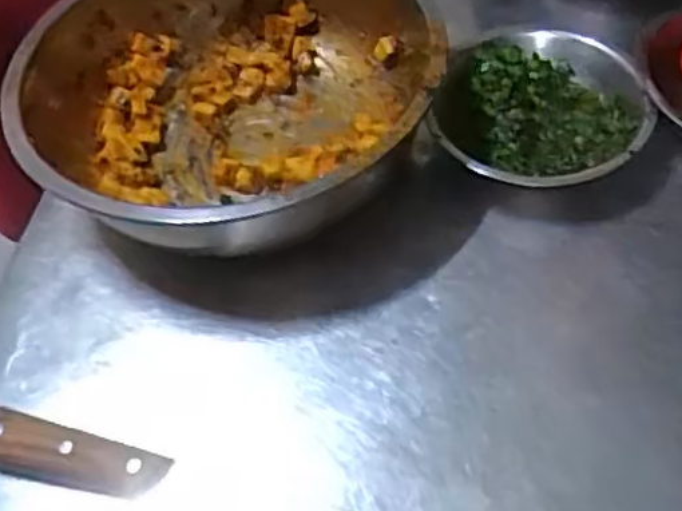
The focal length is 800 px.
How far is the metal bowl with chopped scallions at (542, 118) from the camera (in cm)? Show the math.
Endpoints: (430, 108), (656, 109)
Actual size ≈ 17.8 cm
Size in pixels = √((656 − 430)² + (109 − 108)²) = 226 px
Depth = focal length × actual size / size in pixels = 800 × 17.8 / 226 = 63.0 cm
